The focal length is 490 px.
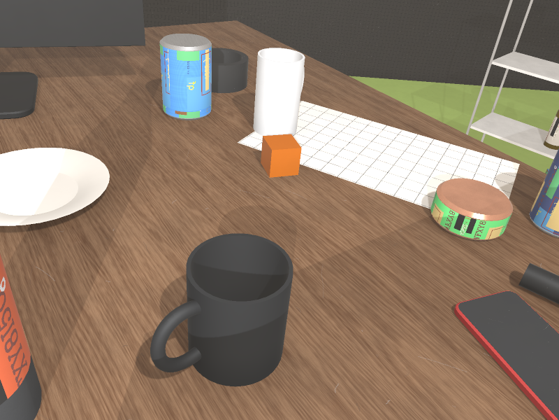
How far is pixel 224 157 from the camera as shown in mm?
653

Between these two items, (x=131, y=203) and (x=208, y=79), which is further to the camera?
(x=208, y=79)

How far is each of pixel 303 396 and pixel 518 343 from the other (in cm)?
19.3

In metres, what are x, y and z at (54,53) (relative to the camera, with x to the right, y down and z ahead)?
(-0.430, -0.298, 0.931)

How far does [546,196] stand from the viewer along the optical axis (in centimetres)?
55.8

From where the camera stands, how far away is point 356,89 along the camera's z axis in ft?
2.997

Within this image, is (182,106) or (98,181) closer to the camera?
(98,181)

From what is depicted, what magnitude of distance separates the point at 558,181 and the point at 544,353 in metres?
0.219

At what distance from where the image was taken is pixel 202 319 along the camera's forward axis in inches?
13.24

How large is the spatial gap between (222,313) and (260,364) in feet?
0.207

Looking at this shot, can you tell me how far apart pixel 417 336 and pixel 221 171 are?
0.321 m

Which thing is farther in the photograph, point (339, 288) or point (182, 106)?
point (182, 106)

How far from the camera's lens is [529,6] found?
1.715m

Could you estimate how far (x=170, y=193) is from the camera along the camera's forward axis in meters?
0.572

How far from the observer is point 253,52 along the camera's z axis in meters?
1.046

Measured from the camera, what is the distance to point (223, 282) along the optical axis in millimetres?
401

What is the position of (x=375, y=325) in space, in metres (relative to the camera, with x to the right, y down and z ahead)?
(0.084, 0.101, 0.429)

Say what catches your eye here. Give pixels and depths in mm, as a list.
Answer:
- can (186, 75): 696 mm
- mug (278, 91): 673 mm
